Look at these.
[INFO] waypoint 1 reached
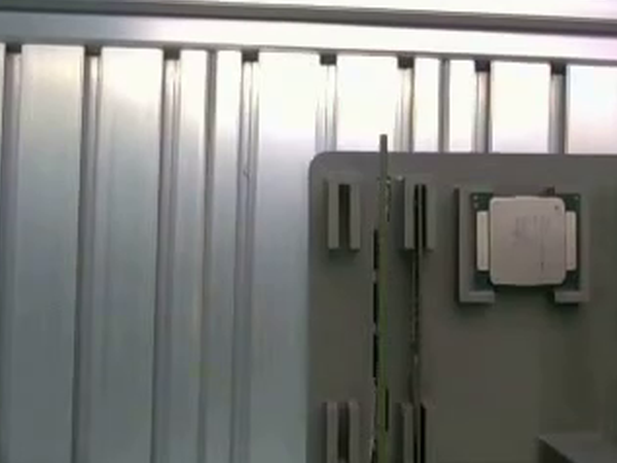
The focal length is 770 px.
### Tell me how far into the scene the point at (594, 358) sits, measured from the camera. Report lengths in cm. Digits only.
37.9

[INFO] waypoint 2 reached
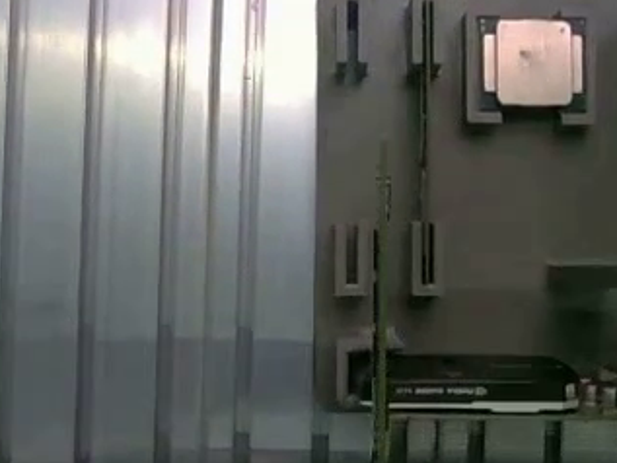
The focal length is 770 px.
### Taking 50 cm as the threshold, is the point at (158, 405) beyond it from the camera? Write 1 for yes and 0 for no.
0

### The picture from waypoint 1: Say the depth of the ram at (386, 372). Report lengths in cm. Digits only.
37.6

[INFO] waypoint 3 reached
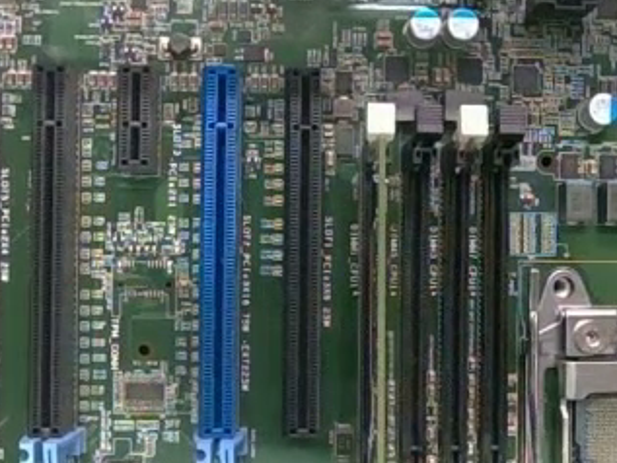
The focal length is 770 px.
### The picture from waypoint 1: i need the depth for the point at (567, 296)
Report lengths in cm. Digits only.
36.9

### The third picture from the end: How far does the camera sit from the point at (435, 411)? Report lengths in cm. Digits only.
36.0

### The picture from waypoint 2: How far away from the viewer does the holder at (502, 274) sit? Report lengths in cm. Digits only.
38.0

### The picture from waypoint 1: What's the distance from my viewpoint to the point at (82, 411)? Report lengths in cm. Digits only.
38.4

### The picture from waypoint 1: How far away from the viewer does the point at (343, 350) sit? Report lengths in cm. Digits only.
37.8

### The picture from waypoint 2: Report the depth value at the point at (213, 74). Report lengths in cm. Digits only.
39.5

